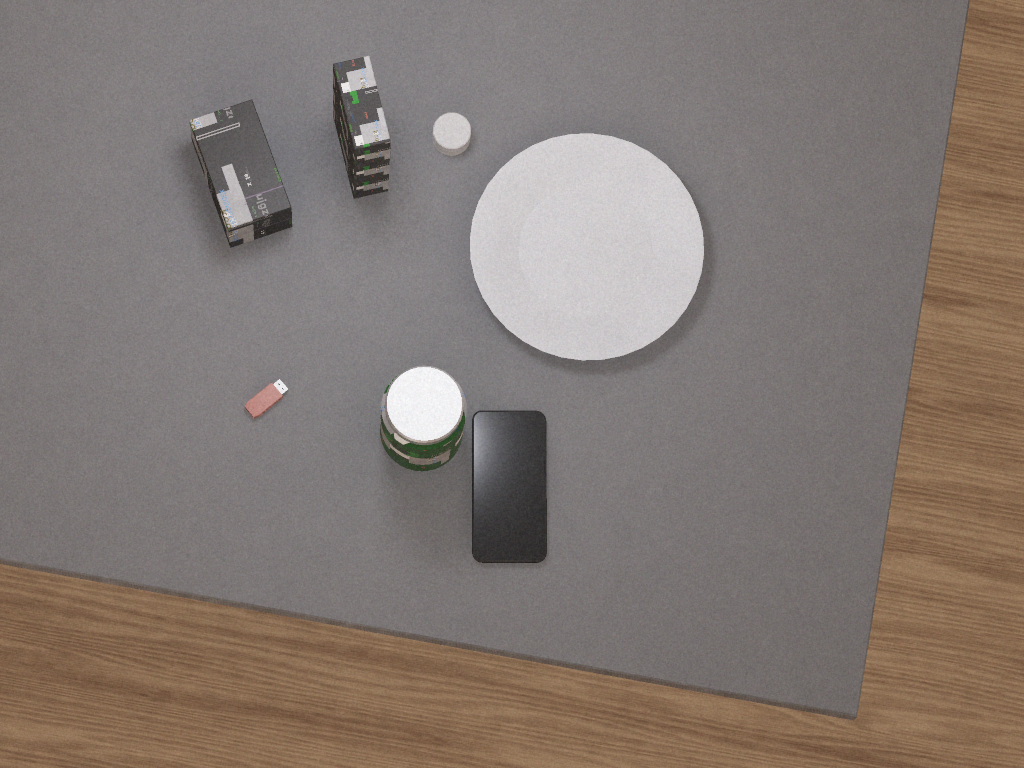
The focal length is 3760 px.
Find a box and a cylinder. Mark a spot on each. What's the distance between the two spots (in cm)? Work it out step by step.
Box: at (241, 173), depth ≈ 386.6 cm
Cylinder: at (451, 134), depth ≈ 393.8 cm
Difference in the image plane ≈ 22.0 cm
Depth difference = 393.8 - 386.6 = 7.2 cm
Total distance = √(difference in the image plane² + depth difference²) = √(22.0² + 7.2²) = 23.1 cm
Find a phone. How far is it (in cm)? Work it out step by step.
Location: (509, 486)
Edge pixels: (509, 410), (509, 562)
Size in pixels = 562 - 410 = 152 px
Real size ≈ 15.9 cm
Depth = focal length × real size / size in pixels = 3760 × 15.9 / 152 = 393.3 cm
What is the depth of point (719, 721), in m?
4.50
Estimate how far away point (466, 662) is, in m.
4.50
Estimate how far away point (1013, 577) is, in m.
4.56
